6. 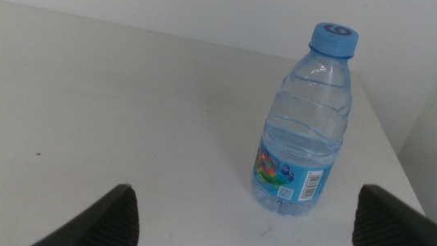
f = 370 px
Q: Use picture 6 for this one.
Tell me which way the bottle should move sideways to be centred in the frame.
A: left
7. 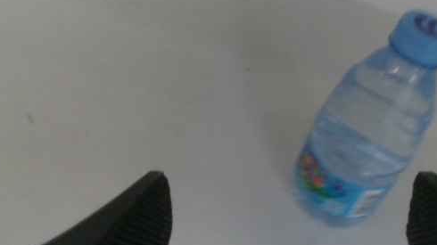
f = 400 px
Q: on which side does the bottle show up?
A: right
